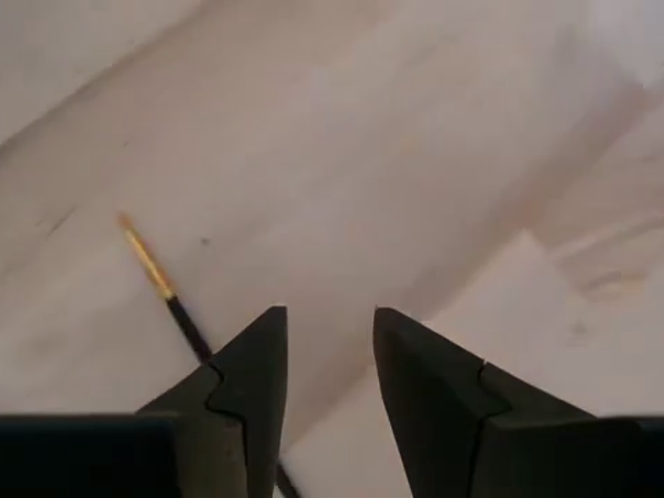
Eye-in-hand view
<question>How distant is the dark-handled brush located at <163, 288> from the gripper fingertips in mm?</question>
<answer>66</answer>
